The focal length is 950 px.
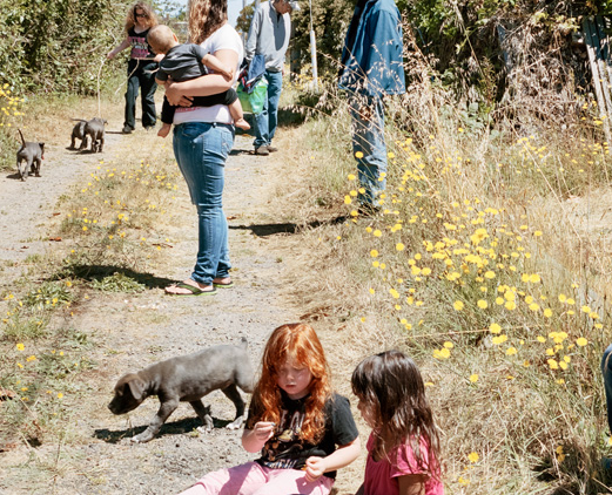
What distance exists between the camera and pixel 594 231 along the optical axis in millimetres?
5771

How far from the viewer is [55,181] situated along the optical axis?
11336mm

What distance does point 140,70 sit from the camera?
1385 cm

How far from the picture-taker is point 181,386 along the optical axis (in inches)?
180

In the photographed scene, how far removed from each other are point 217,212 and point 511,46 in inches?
208

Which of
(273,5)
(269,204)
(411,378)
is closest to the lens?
(411,378)

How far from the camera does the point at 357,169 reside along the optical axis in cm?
793

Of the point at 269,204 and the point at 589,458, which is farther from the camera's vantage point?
the point at 269,204

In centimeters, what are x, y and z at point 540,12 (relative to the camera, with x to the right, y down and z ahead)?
(257, -258, 1030)

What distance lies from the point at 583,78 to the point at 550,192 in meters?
4.75

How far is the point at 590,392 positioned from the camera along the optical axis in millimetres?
4276

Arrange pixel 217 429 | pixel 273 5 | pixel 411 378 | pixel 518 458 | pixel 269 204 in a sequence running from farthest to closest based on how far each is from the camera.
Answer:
1. pixel 273 5
2. pixel 269 204
3. pixel 217 429
4. pixel 518 458
5. pixel 411 378

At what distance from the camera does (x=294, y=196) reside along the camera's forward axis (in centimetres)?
984

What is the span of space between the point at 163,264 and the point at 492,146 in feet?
9.21

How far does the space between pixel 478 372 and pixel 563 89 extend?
21.4ft

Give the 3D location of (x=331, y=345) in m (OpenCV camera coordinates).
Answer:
(0.16, 0.59, 5.74)

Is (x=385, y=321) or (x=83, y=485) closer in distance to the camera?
(x=83, y=485)

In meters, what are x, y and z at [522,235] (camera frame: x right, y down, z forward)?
(1.25, -0.07, 5.42)

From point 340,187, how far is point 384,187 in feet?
6.18

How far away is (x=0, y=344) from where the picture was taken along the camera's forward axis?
560 cm

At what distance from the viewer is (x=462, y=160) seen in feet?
21.3

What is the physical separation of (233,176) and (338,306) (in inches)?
223

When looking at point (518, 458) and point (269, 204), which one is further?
point (269, 204)
